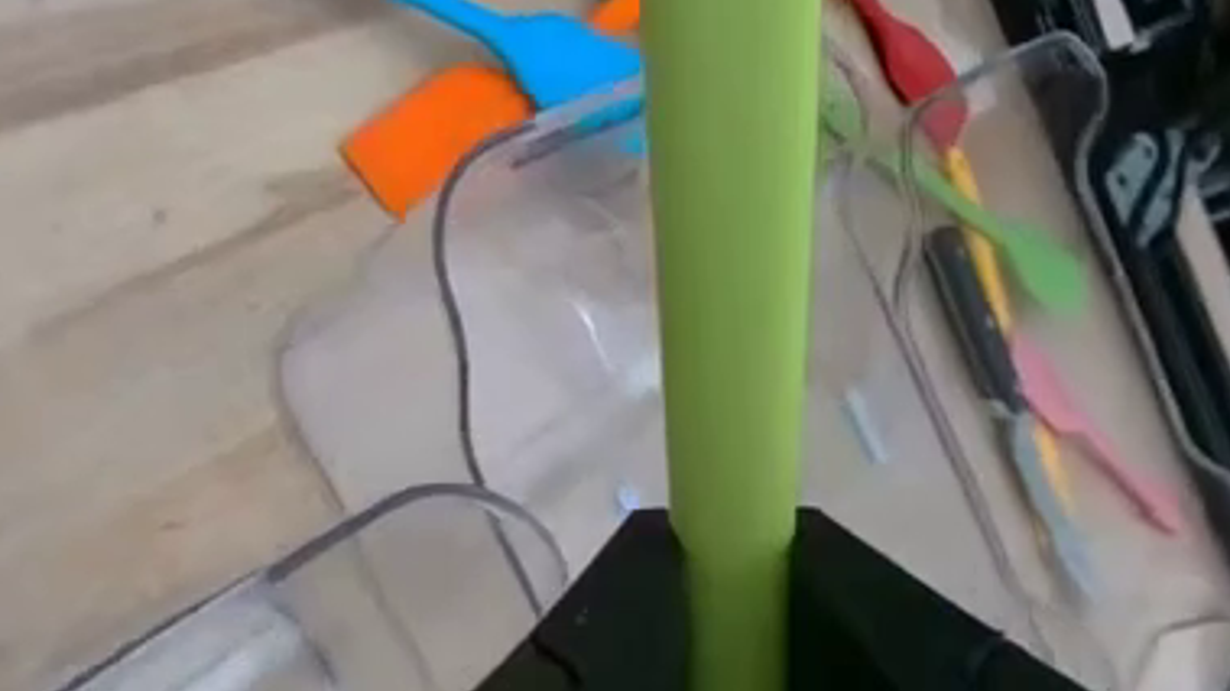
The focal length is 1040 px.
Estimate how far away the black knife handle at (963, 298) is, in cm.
53.1
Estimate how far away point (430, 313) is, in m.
0.322
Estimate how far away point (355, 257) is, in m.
0.309
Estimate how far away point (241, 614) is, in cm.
26.7
